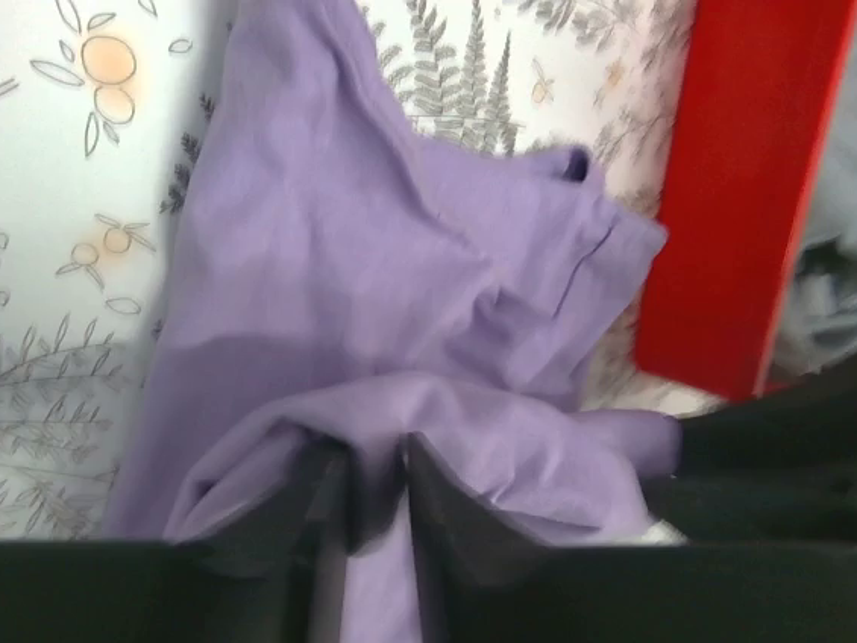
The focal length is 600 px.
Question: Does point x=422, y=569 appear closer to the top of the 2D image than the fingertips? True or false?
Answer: false

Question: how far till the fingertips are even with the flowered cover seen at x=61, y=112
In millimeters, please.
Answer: 55 mm

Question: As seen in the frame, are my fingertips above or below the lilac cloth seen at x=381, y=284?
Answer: below

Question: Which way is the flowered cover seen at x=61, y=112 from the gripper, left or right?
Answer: left

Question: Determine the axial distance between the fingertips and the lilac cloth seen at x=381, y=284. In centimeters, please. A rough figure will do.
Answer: 8 cm

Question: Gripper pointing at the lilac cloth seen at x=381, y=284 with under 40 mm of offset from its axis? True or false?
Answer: true

